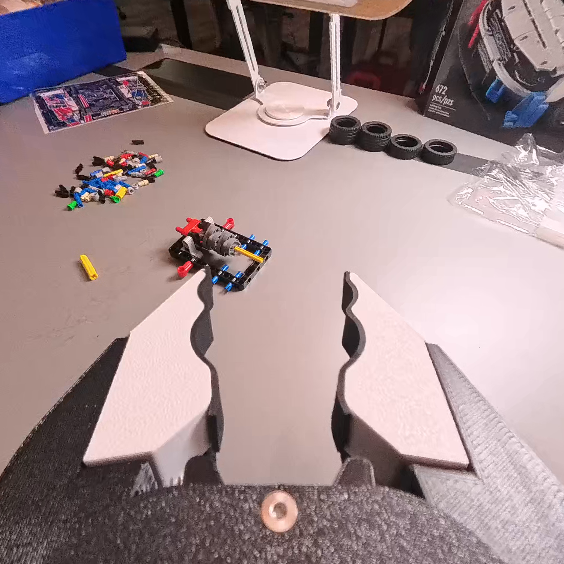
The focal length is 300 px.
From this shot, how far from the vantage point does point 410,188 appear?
15.09 inches

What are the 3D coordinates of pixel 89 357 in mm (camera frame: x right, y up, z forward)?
(-155, -62, 240)

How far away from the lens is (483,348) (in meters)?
0.245

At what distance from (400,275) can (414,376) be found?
9.15 inches

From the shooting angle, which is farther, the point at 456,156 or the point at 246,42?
the point at 246,42

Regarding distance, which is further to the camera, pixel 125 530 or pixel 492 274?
pixel 492 274

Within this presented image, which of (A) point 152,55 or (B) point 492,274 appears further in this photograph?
(A) point 152,55

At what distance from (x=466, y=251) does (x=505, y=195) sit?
0.119 metres

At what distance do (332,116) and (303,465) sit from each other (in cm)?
48.8

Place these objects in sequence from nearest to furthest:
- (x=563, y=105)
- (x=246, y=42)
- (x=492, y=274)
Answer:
(x=492, y=274) < (x=563, y=105) < (x=246, y=42)

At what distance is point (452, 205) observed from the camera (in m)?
0.363

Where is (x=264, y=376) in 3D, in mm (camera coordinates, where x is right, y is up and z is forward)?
(-13, -75, 230)

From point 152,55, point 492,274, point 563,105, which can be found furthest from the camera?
point 152,55

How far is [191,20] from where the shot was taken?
3.035 m

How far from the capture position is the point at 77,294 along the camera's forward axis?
0.914 feet

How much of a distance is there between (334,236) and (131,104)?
444mm

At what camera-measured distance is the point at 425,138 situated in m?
0.462

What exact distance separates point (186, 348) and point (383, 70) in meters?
0.775

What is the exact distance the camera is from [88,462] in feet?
0.189

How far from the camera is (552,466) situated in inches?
7.51

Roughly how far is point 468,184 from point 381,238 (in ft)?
0.522

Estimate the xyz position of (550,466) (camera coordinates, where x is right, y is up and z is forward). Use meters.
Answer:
(0.176, -0.122, 0.191)

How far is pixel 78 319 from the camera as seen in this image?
26.2 cm
